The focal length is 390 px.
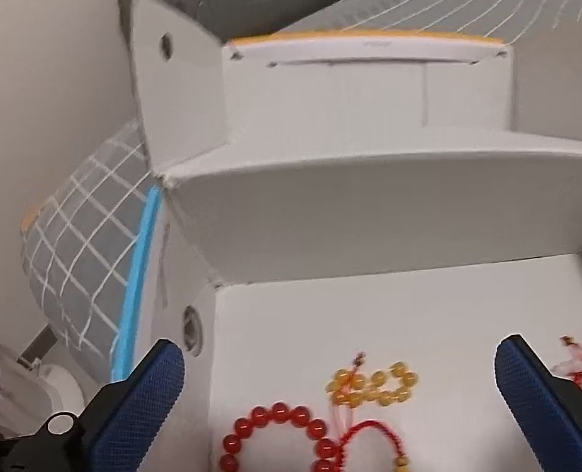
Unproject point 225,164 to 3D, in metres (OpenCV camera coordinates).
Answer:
(-0.037, -0.040, 0.212)

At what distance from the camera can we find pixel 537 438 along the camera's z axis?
0.071 metres

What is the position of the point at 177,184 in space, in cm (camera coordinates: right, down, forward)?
(-6.6, -3.0, 21.6)

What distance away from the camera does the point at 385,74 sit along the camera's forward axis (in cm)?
39.6

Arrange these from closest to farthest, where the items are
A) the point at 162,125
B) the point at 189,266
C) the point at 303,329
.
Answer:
the point at 162,125, the point at 189,266, the point at 303,329

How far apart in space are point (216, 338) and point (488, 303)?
21.0 centimetres

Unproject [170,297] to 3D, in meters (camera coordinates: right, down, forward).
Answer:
(-0.070, 0.035, 0.215)

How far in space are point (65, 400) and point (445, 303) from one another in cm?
92.4

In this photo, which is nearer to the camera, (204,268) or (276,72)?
(204,268)

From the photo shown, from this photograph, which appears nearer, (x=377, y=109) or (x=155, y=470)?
(x=155, y=470)

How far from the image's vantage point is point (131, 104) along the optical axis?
835 mm

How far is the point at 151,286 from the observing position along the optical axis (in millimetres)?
188

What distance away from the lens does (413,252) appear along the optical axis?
27.4 centimetres

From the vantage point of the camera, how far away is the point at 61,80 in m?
0.669

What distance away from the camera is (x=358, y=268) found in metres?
0.289

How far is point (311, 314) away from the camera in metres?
0.283

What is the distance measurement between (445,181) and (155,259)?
171 millimetres

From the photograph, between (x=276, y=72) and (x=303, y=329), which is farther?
(x=276, y=72)

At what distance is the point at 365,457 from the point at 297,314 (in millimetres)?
116

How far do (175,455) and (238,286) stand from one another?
148 mm

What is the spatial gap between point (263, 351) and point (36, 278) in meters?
0.296

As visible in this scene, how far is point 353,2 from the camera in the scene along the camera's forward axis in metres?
0.708

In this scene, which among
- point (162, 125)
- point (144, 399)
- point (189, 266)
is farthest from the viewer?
point (189, 266)
